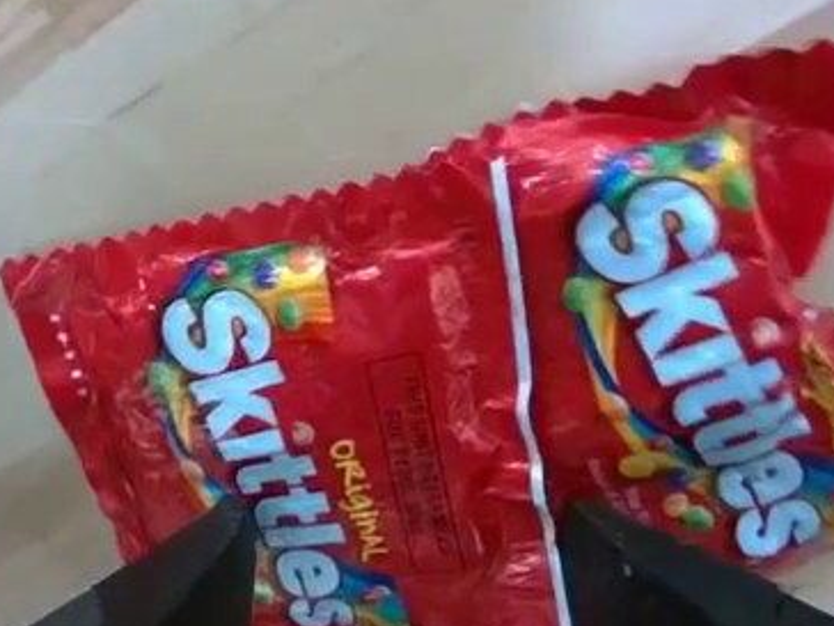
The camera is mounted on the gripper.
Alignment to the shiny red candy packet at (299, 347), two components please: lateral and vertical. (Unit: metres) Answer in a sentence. The in-plane displacement between the gripper axis and the shiny red candy packet at (299, 347) amounts to 0.016 m left and 0.029 m up.
